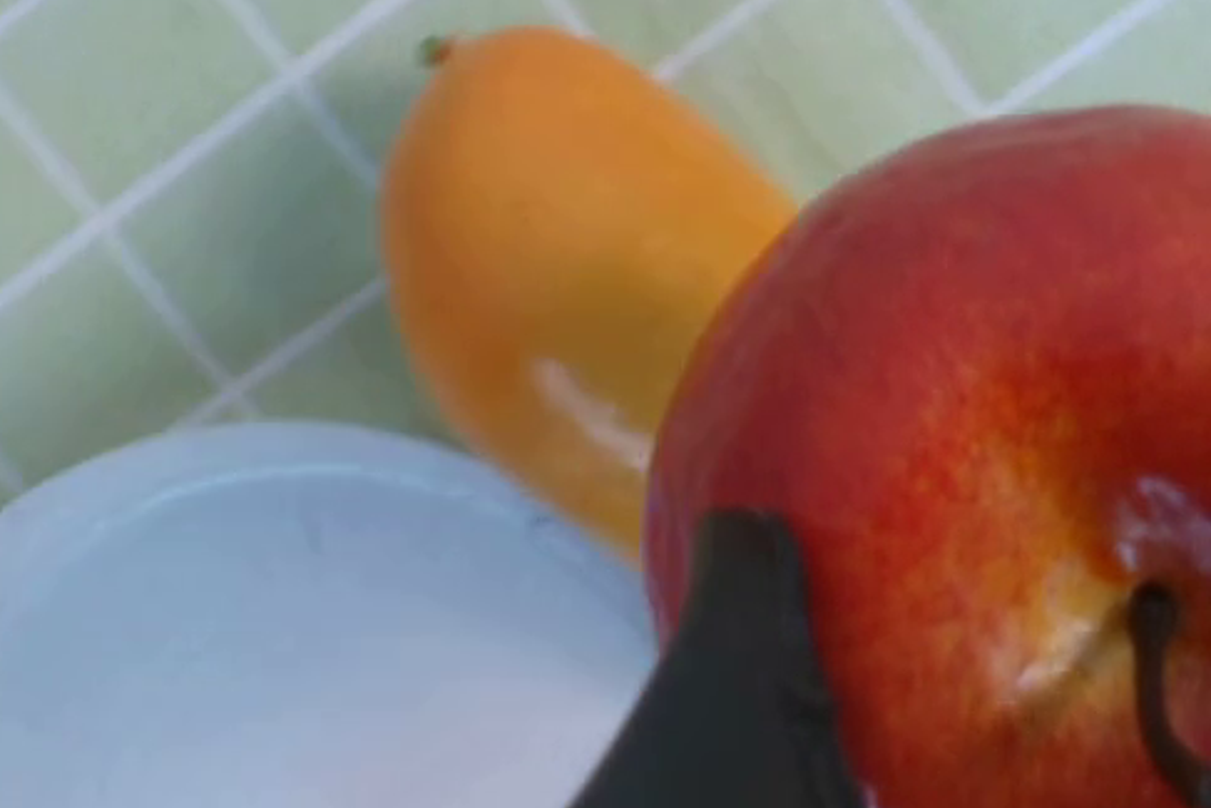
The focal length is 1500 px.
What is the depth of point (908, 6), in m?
0.260
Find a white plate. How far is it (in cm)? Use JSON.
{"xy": [294, 655], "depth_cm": 29.0}
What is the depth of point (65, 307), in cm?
29.0
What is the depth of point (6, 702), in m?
0.297
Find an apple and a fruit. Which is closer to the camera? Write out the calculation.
Apple: at (1072, 386), depth ≈ 10.6 cm
Fruit: at (570, 220), depth ≈ 21.9 cm
Depths: 10.6 < 21.9
Closer to the camera: apple
